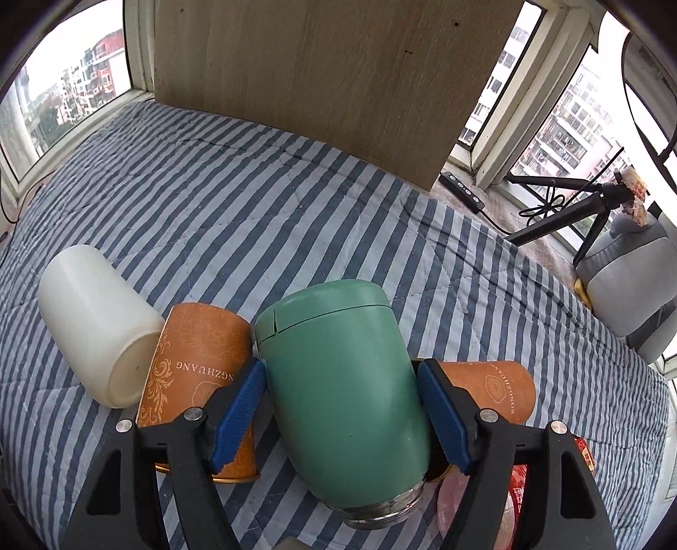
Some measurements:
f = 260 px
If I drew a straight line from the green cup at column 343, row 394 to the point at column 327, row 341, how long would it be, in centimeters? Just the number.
2.3
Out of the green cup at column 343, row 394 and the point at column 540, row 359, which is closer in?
green cup at column 343, row 394
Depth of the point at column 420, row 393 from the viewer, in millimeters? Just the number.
108
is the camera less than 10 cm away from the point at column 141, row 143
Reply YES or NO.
NO.
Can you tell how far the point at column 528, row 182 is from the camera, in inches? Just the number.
11.0
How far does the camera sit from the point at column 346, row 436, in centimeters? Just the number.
9.4
